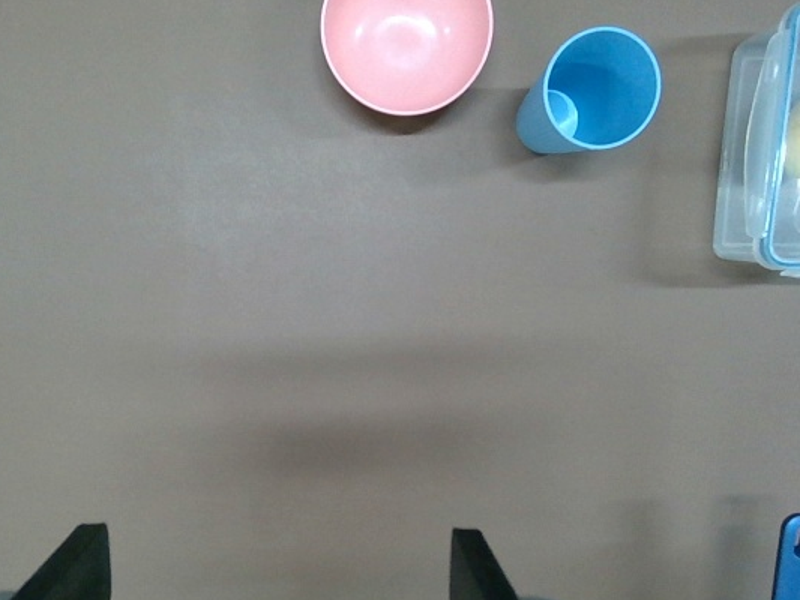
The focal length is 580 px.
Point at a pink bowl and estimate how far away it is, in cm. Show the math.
Position in the image: (404, 30)
Edge pixels: (323, 41), (490, 41)
Size in the image = 490 - 323 = 167 px
Real size ≈ 13.4 cm
Distance from the camera = focal length * real size / size in the image = 580 * 13.4 / 167 = 46.5 cm
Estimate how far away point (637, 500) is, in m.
0.558
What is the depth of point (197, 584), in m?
0.574
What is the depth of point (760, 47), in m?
0.486
